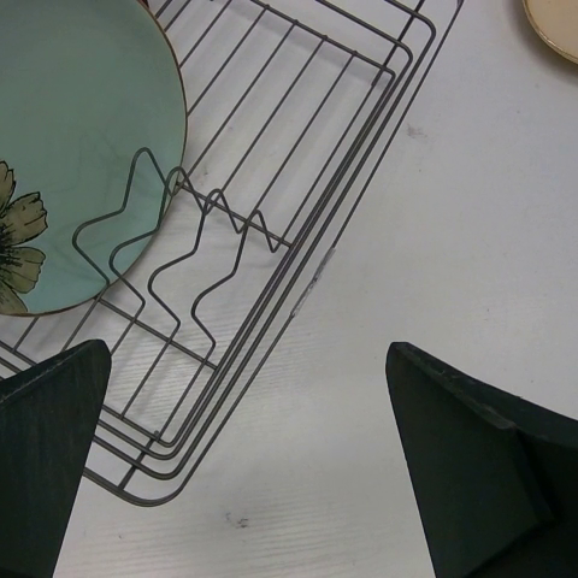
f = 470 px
Operator: To get to the brown-edged mint-green plate located at (x=33, y=99), must the dish rack located at (x=302, y=87) move right or left in the picture?
Robot: left
Operator: to bring the brown-edged mint-green plate located at (x=33, y=99) to the dish rack located at (x=302, y=87), closer to camera or farther from camera?
Robot: farther
